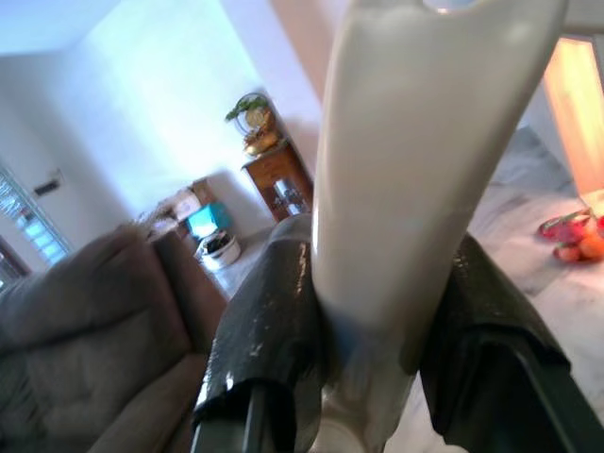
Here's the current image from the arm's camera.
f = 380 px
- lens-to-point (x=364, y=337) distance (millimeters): 64
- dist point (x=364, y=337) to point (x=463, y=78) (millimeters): 52
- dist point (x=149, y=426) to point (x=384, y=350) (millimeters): 1020
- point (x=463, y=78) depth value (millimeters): 74
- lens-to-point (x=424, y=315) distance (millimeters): 64
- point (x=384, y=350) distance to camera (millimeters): 65
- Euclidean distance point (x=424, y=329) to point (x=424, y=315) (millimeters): 3
